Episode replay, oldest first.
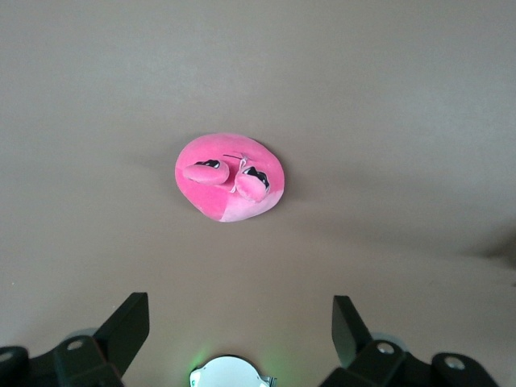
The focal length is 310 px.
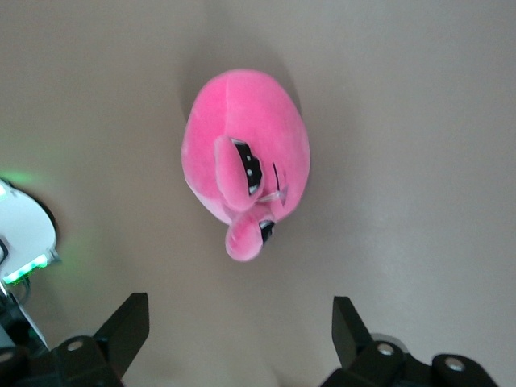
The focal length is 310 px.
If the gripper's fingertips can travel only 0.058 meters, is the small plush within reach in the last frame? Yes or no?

no

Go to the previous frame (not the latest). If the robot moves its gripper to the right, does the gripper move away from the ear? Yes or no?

yes

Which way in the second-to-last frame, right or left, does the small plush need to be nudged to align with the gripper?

right

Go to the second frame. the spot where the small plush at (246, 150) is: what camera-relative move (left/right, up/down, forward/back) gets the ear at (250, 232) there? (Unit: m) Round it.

0.00 left; 0.07 up; 0.02 back

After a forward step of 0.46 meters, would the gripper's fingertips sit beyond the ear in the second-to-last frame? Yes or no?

yes

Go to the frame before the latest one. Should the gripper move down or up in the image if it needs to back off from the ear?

down

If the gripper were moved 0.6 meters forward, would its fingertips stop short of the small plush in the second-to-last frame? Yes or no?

no

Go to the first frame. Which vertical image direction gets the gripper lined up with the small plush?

up

